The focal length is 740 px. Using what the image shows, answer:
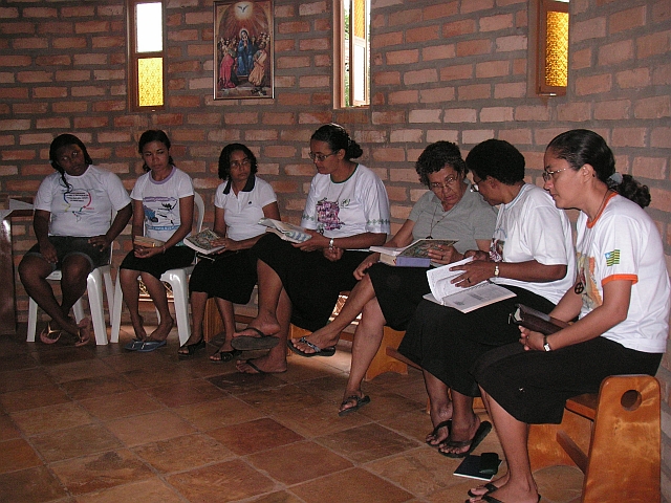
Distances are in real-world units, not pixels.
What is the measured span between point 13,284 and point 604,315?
13.5 ft

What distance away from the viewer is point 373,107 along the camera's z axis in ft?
14.8

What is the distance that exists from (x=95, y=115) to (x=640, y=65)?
3890 mm

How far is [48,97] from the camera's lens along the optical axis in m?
5.40

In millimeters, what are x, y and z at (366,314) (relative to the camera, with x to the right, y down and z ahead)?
(143, 294, 3432)

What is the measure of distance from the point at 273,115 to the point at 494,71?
1.68 meters

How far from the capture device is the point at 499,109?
3836 millimetres

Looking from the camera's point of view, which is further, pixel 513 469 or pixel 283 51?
pixel 283 51

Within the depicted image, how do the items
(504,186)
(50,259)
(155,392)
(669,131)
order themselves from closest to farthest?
(669,131) → (504,186) → (155,392) → (50,259)

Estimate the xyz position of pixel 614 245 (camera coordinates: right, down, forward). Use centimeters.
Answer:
(87, -2, 229)

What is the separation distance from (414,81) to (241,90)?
134cm

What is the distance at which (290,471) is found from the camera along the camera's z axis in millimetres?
2891

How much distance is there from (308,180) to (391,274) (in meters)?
1.71

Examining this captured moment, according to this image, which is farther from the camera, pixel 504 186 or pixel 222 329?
pixel 222 329

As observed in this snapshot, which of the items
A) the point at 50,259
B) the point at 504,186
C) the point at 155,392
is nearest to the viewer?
the point at 504,186

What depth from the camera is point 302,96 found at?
488 centimetres

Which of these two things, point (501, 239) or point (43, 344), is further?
point (43, 344)

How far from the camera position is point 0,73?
5.40 m

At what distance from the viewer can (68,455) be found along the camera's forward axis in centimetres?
306

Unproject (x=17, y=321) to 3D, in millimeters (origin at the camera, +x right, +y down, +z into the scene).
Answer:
(-2287, 501, 5320)

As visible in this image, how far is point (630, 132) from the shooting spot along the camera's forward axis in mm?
2826

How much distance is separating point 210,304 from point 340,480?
2186 millimetres

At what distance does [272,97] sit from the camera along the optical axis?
4953mm
